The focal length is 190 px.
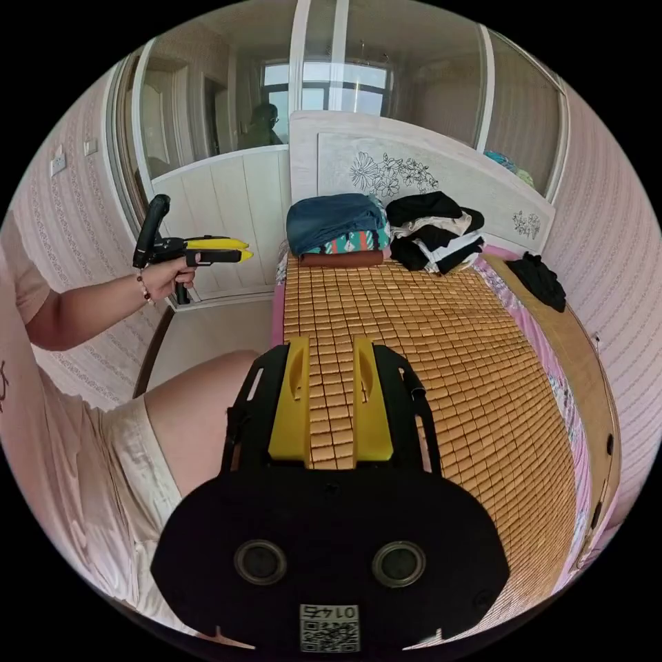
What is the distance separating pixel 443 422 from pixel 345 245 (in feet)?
1.852

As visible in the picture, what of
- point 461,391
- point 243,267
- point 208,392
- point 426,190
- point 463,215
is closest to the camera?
point 208,392

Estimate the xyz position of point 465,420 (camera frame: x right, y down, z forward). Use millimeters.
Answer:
(302, 188, 361)

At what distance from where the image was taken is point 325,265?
2.088ft

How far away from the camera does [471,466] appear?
298 millimetres

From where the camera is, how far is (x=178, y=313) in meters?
1.281

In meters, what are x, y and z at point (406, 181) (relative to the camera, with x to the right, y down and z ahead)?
(0.336, -0.711, 0.675)

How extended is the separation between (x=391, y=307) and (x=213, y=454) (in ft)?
1.882

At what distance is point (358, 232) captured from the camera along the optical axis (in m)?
0.556

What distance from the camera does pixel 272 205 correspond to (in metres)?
0.822

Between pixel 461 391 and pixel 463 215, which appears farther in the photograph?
pixel 463 215

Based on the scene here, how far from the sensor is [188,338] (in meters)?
1.158

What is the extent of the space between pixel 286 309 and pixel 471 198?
1127 millimetres

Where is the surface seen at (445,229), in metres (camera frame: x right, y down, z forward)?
(0.409, -0.394, 0.574)

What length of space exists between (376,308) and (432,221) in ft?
1.339

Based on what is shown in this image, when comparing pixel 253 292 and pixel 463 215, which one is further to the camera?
pixel 253 292

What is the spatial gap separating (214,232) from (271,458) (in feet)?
3.993

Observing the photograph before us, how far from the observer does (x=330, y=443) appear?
334mm

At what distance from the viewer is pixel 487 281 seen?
72.5cm

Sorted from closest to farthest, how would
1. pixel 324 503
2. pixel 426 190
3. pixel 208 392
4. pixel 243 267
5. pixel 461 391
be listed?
pixel 324 503
pixel 208 392
pixel 461 391
pixel 426 190
pixel 243 267

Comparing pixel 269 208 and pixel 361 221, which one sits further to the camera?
pixel 269 208

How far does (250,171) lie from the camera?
660mm

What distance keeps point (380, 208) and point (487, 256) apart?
2.767ft
